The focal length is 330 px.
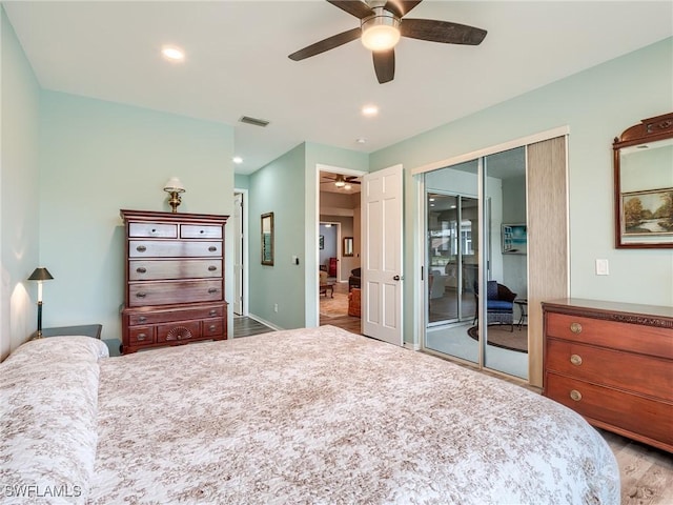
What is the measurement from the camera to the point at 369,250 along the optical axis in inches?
185

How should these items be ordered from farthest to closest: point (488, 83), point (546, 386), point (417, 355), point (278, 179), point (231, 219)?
point (278, 179), point (231, 219), point (488, 83), point (546, 386), point (417, 355)

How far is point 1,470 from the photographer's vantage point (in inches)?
27.8

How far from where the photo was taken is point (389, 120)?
3.72 metres

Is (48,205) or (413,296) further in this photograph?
(413,296)

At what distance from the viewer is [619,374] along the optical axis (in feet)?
6.88

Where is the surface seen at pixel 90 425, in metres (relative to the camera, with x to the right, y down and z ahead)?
(-0.76, 0.53, 1.02)

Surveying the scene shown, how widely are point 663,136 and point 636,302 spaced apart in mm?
1163

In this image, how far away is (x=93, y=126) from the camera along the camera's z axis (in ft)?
10.4

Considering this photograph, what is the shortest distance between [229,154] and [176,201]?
882 millimetres

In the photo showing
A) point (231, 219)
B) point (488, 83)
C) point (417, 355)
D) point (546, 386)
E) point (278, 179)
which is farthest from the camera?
point (278, 179)

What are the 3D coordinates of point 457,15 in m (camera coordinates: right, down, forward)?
(0.77, -1.51, 2.10)

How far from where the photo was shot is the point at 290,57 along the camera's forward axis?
2.06 metres

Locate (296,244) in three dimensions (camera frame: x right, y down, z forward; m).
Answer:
(-0.56, -0.11, 4.60)

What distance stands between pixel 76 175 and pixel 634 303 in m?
4.77

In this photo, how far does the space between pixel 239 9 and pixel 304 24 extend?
1.34ft

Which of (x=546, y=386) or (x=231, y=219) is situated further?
(x=231, y=219)

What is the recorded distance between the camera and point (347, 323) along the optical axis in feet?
19.6

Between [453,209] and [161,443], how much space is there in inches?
148

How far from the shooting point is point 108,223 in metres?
3.23

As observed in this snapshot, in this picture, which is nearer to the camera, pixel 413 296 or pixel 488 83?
pixel 488 83

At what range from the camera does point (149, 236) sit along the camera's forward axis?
2.97 m

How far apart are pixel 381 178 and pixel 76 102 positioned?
133 inches
